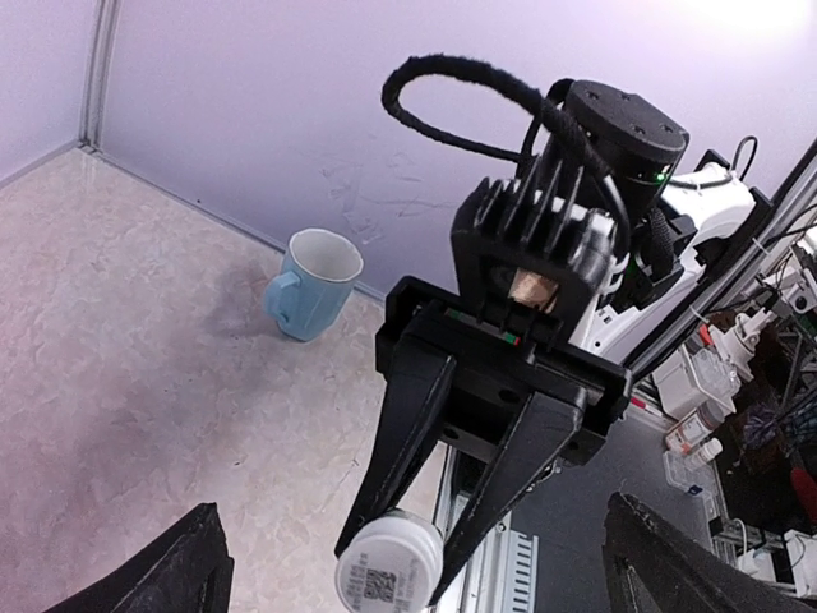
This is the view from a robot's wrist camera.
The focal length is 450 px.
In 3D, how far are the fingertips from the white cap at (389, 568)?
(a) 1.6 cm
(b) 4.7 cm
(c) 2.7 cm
a
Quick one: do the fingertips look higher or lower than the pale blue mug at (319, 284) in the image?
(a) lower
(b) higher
a
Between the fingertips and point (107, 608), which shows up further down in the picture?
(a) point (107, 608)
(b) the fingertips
a
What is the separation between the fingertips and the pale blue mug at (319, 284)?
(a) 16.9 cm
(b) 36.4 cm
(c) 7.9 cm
b
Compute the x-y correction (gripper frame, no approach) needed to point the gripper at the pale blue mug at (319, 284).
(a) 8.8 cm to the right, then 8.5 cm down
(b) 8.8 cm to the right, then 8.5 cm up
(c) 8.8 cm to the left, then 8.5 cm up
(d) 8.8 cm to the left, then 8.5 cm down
d
